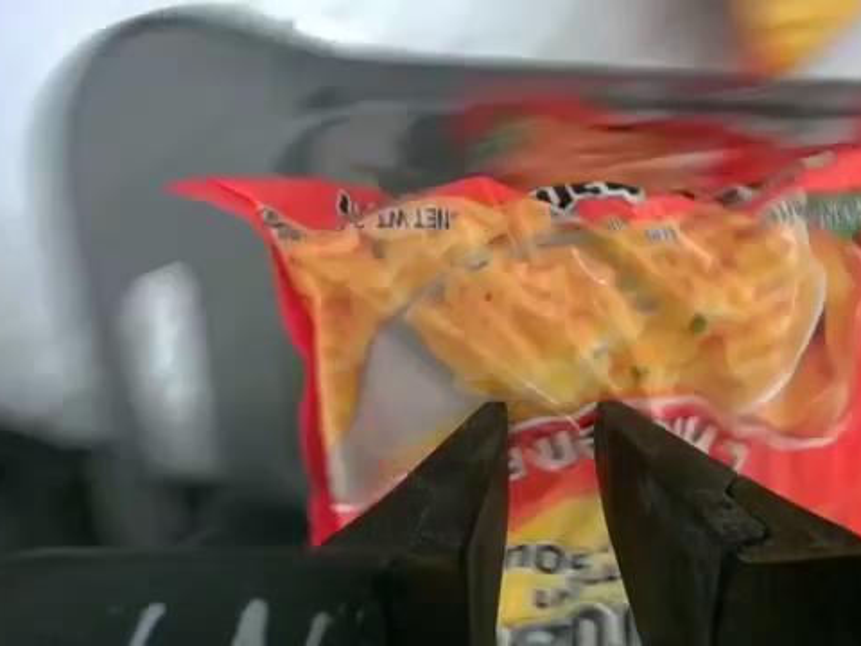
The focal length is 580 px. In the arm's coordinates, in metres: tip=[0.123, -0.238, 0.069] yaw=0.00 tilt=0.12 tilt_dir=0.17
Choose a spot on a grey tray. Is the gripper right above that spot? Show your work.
Grey tray: at (155, 270)
Going straight down, the gripper lands at: (551, 429)
Gap right in the image ~ -0.102 m
Gap up in the image ~ 0.015 m
Image right, in the arm's axes = (cos(yaw), sin(yaw)) = (cos(0.00), sin(0.00)) = (1.000, 0.000)
Image up, in the arm's axes = (-sin(yaw), cos(yaw)) = (0.000, 1.000)
Move = gap right * image right + gap up * image up = -0.102 * (1.000, 0.000) + 0.015 * (0.000, 1.000) = (-0.102, 0.015) m
Target = tip + move = (0.123, -0.238) + (-0.102, 0.015) = (0.021, -0.223) m
Length of the move = sqrt((-0.102)**2 + 0.015**2) = 0.103 m
Lined up (within 0.02 m)? 0.103 >= 0.02, so no
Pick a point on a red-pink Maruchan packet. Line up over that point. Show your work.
Red-pink Maruchan packet: at (601, 305)
Going straight down, the gripper lands at: (551, 429)
Gap right in the image ~ 0.007 m
Gap up in the image ~ 0.024 m
Image right, in the arm's axes = (cos(yaw), sin(yaw)) = (cos(0.00), sin(0.00)) = (1.000, 0.000)
Image up, in the arm's axes = (-sin(yaw), cos(yaw)) = (0.000, 1.000)
Move = gap right * image right + gap up * image up = 0.007 * (1.000, 0.000) + 0.024 * (0.000, 1.000) = (0.007, 0.024) m
Target = tip + move = (0.123, -0.238) + (0.007, 0.024) = (0.130, -0.214) m
Length of the move = sqrt(0.007**2 + 0.024**2) = 0.025 m
Lined up to begin with (within 0.02 m)? 0.025 >= 0.02, so no
